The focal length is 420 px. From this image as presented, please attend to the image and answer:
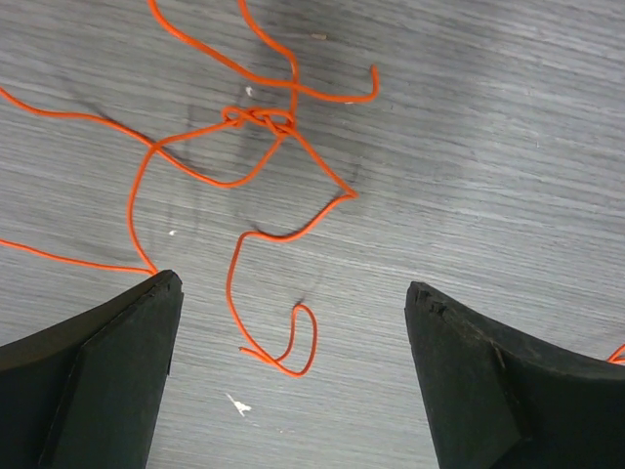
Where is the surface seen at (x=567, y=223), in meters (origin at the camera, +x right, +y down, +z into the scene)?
(0.109, -0.005, 0.182)

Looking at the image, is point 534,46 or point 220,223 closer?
point 534,46

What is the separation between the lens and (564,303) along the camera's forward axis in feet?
0.677

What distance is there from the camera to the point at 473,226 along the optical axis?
0.183 meters

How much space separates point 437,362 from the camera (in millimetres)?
114

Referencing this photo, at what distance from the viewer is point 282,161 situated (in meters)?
0.168

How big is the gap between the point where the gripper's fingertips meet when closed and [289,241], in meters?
0.043

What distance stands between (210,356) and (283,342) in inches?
1.68

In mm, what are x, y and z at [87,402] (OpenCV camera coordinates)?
(-45, 33, 82)

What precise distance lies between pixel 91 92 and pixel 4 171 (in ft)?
0.185

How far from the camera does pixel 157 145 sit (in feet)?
0.539

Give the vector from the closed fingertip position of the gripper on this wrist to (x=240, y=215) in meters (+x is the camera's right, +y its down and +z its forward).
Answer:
(-0.024, -0.027, 0.032)

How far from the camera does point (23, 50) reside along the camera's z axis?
0.145 m

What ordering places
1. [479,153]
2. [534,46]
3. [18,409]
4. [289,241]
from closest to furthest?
1. [18,409]
2. [534,46]
3. [479,153]
4. [289,241]

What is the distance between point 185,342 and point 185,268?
2.02 inches

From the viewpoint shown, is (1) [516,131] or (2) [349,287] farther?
(2) [349,287]

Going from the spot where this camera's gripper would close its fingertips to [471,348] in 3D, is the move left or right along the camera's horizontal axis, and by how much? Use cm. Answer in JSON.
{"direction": "right", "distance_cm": 4.2}

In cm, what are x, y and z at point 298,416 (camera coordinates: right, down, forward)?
(-0.9, 11.3, 26.0)

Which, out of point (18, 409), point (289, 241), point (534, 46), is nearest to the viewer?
point (18, 409)

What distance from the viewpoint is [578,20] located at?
5.49 inches

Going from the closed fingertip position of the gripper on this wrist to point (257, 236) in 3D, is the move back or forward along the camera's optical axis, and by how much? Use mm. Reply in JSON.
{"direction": "forward", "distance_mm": 38}

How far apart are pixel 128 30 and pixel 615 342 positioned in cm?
26.5

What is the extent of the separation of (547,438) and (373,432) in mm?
223

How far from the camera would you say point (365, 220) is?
0.182 meters

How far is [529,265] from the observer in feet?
0.636

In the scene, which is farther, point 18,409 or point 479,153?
point 479,153

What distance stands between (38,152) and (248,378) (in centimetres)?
15.6
